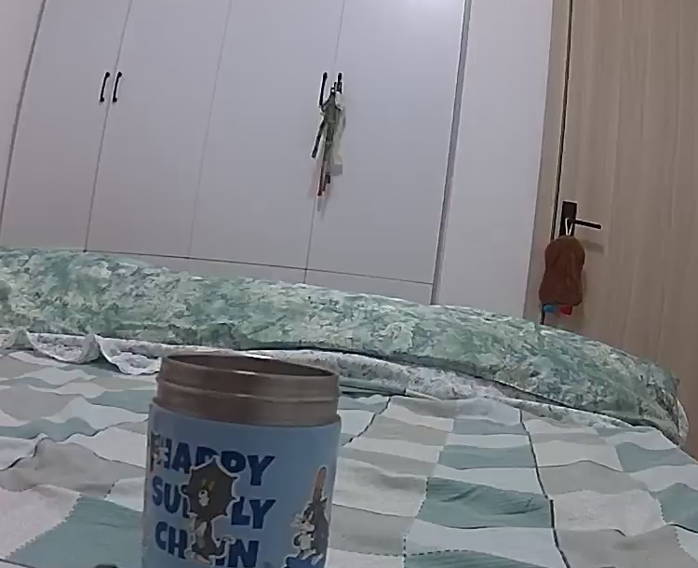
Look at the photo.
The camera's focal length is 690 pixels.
Is the blue cup at (242, 499) more than 2 feet from where the picture was taken? Reply YES or NO. -> NO
Is the spot at (568, 163) more than 5 feet from where the picture was taken? Reply YES or NO. -> YES
Is the spot at (71, 244) more than 4 feet from where the picture was taken? Reply YES or NO. -> YES
Is the spot at (571, 370) more than 1.5 feet from where the picture was taken? Reply YES or NO. -> YES
Is the spot at (58, 270) more than 3.5 feet from where the picture was taken? Reply YES or NO. -> YES
